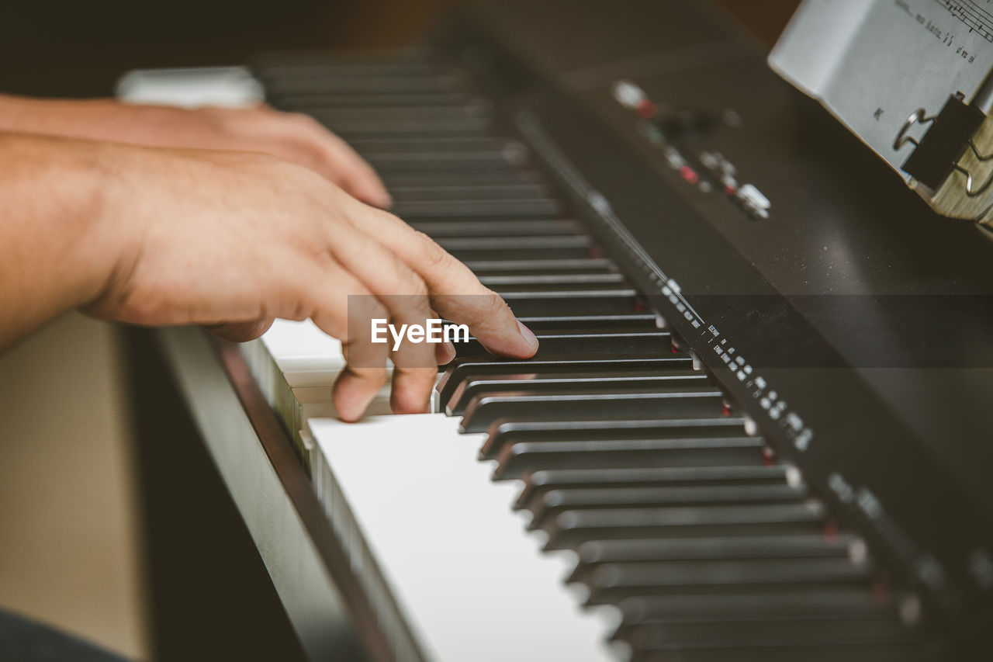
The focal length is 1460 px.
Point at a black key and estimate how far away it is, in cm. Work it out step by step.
Pixel: (766, 631)
Opposite edges: (626, 633), (911, 633)
Size in pixels = 911 - 626 = 285 px
Physical size ≈ 8.5 cm
Distance = focal length · physical size / size in pixels = 1460 · 8.5 / 285 = 43.5 cm
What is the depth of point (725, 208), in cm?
60.5
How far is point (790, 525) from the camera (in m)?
0.47
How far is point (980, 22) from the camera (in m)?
0.54
